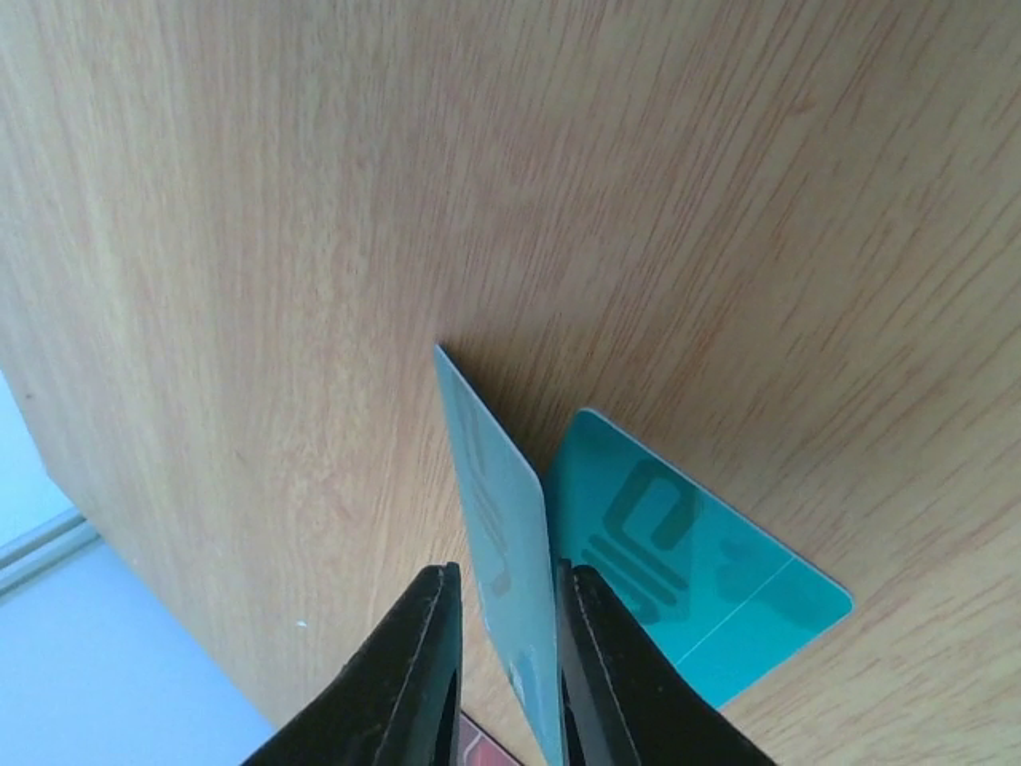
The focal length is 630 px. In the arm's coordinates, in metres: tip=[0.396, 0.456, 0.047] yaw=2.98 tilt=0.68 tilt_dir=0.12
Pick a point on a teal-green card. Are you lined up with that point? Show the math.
Teal-green card: pixel (728, 602)
Going straight down, the gripper lands at: (615, 484)
Offset right in the picture ~ 0.025 m
Offset up in the picture ~ -0.014 m
Picture right, in the arm's axes = (cos(yaw), sin(yaw)) = (cos(2.98), sin(2.98)) = (-0.987, 0.161)
Picture up, in the arm's axes = (-sin(yaw), cos(yaw)) = (-0.161, -0.987)
Move = offset right * picture right + offset up * picture up = 0.025 * (-0.987, 0.161) + (-0.014) * (-0.161, -0.987) = (-0.022, 0.018) m
Target = tip + move = (0.396, 0.456) + (-0.022, 0.018) = (0.374, 0.474) m
Length of the move = sqrt((-0.022)**2 + 0.018**2) = 0.028 m
Lined up (within 0.02 m)? 0.028 >= 0.02, so no
